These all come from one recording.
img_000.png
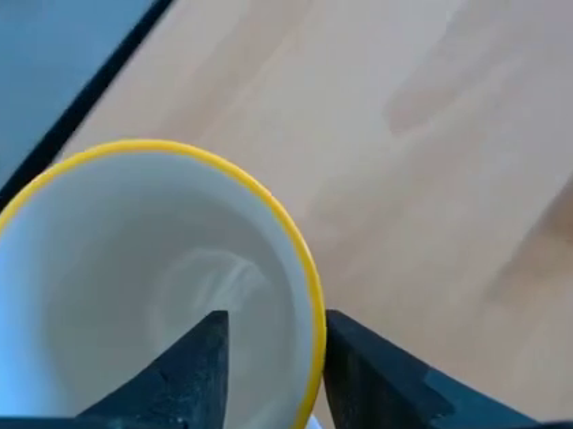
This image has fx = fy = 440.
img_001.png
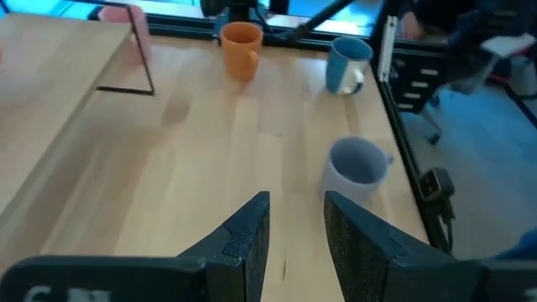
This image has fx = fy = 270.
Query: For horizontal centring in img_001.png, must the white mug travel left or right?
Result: left
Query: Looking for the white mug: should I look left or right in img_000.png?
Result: left
